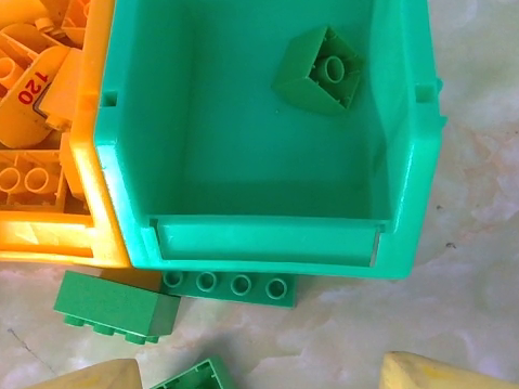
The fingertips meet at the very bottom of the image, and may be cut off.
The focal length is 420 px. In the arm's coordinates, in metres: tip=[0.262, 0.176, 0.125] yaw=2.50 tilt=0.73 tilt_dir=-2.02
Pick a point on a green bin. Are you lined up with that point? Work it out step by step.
Green bin: at (271, 243)
Spot straight below the gripper: (301, 352)
Offset right in the image ≈ -0.006 m
Offset up in the image ≈ 0.045 m
Image right, in the arm's axes = (cos(yaw), sin(yaw)) = (cos(2.50), sin(2.50)) = (-0.801, 0.598)
Image up, in the arm's axes = (-sin(yaw), cos(yaw)) = (-0.598, -0.801)
Move = offset right * image right + offset up * image up = -0.006 * (-0.801, 0.598) + 0.045 * (-0.598, -0.801) = (-0.022, -0.040) m
Goal = tip + move = (0.262, 0.176) + (-0.022, -0.040) = (0.240, 0.136) m
Length of the move = sqrt((-0.022)^2 + (-0.040)^2) = 0.046 m
Lined up (within 0.02 m)? 0.046 >= 0.02, so no
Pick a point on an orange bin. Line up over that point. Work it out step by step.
Orange bin: at (11, 234)
Spot straight below the gripper: (301, 352)
Offset right in the image ≈ -0.126 m
Offset up in the image ≈ 0.055 m
Image right, in the arm's axes = (cos(yaw), sin(yaw)) = (cos(2.50), sin(2.50)) = (-0.801, 0.598)
Image up, in the arm's axes = (-sin(yaw), cos(yaw)) = (-0.598, -0.801)
Move = offset right * image right + offset up * image up = -0.126 * (-0.801, 0.598) + 0.055 * (-0.598, -0.801) = (0.068, -0.119) m
Goal = tip + move = (0.262, 0.176) + (0.068, -0.119) = (0.330, 0.057) m
Length of the move = sqrt(0.068^2 + (-0.119)^2) = 0.137 m
Already lined up (within 0.02 m)? 0.137 >= 0.02, so no
